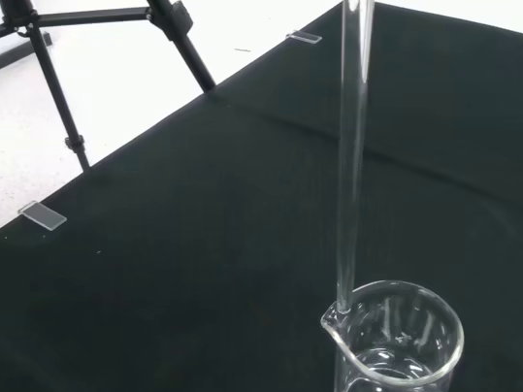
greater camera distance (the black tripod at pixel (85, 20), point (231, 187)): black tripod at pixel (85, 20)
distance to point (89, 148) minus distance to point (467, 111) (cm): 125.8
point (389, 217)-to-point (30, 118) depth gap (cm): 162.8
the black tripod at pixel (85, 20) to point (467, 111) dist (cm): 45.6
